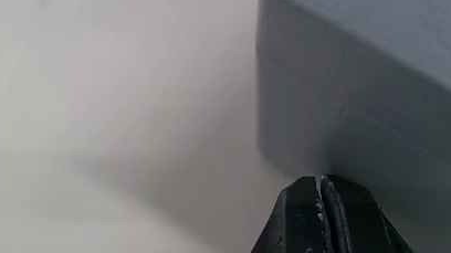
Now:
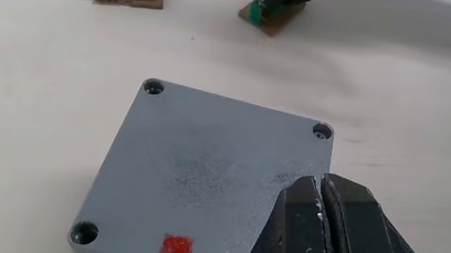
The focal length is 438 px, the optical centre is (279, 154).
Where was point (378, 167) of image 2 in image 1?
out of view
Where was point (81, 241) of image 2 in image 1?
moved
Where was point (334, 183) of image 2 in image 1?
on the gripper
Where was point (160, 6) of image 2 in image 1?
out of view
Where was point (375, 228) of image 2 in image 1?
on the gripper
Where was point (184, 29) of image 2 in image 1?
out of view
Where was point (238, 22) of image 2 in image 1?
out of view
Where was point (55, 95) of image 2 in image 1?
out of view
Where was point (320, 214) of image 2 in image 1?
on the gripper
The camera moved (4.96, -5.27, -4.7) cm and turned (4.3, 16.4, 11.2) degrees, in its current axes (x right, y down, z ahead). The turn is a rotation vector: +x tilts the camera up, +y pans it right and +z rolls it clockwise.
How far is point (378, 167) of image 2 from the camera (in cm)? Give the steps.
Same point in image 1: out of view, so can't triangulate
Depth by eye ≈ 24.2 cm
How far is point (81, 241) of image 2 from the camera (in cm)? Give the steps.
Same point in image 1: it moved, so can't triangulate
Depth by eye ≈ 13.5 cm
